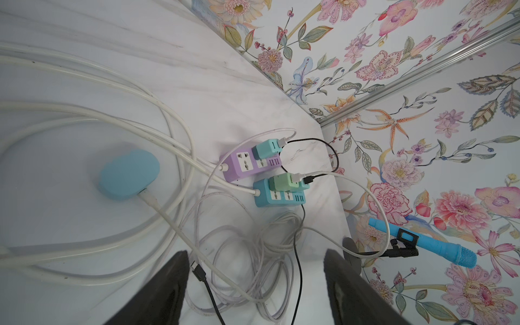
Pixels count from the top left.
| the purple power strip sideways correction | 2.3 centimetres left |
